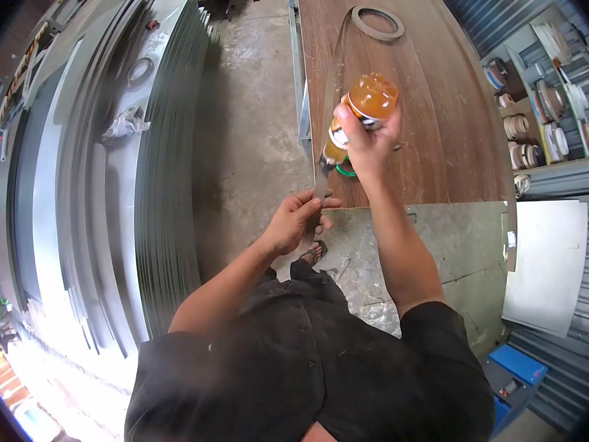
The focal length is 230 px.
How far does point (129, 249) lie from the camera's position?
0.77 m

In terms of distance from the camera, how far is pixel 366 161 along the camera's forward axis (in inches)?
10.66

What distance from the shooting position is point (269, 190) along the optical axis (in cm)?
140.6

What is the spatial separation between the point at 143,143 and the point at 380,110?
102.8 centimetres

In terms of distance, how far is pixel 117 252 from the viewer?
763 mm

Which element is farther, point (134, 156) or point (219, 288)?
point (134, 156)

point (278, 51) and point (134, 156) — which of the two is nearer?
point (134, 156)

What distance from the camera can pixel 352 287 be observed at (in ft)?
4.69

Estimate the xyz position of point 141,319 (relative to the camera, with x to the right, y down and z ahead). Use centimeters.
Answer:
(-69.8, 45.2, 78.1)

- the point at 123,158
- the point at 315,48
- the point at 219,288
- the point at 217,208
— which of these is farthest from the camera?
the point at 217,208

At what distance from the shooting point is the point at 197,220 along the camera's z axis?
1.37 meters

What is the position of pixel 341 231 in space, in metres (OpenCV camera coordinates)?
(0.300, 0.064, 1.417)

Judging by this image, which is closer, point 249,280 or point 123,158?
point 249,280

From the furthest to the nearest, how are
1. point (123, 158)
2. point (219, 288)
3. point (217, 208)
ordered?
point (217, 208) → point (123, 158) → point (219, 288)

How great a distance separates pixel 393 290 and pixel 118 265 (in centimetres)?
104.7

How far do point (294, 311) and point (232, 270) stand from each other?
12.7cm

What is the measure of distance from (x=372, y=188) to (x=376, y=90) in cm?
13.9

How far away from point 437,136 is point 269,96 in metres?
1.20

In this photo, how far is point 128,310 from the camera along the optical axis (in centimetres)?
76.2

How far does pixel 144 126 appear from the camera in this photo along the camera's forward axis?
2.563ft

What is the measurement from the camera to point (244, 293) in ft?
1.16

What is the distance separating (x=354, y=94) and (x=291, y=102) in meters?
1.37

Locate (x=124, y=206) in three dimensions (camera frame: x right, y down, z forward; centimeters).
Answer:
(-72.5, -5.5, 75.7)
